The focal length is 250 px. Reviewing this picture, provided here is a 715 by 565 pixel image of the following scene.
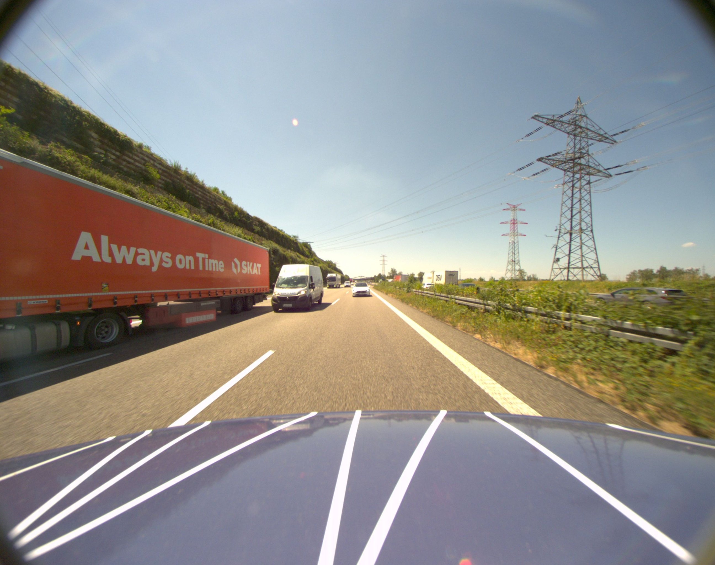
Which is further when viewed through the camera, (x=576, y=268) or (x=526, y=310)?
(x=576, y=268)

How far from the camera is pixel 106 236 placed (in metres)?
6.32

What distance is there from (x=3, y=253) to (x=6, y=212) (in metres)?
0.75

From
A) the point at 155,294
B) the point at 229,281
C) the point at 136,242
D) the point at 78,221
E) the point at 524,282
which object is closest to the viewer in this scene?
the point at 78,221

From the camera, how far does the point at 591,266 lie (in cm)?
4896

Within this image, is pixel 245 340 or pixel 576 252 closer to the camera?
pixel 245 340

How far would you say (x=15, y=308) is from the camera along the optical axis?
15.2 feet

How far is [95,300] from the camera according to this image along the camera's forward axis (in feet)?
19.7

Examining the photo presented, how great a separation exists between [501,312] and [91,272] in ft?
36.1

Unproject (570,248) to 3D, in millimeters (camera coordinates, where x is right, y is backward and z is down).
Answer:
(45755, -54273, -8008)

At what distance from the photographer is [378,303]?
18.3 meters

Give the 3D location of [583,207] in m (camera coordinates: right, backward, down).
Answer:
(44.09, -49.35, -15.19)

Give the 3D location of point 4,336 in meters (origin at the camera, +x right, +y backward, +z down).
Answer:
(-6.50, -4.61, 0.94)

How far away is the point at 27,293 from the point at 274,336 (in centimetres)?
504

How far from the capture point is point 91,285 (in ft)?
19.5

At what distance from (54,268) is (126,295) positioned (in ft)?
5.68

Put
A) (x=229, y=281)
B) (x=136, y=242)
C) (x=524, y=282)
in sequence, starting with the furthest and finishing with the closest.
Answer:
1. (x=524, y=282)
2. (x=229, y=281)
3. (x=136, y=242)

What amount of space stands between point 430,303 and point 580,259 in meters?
52.4

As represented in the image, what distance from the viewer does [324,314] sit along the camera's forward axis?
42.2 feet

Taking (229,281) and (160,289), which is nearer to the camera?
(160,289)

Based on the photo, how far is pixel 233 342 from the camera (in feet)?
23.9

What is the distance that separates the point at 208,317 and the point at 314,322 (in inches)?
247

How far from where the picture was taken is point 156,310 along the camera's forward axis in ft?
26.3
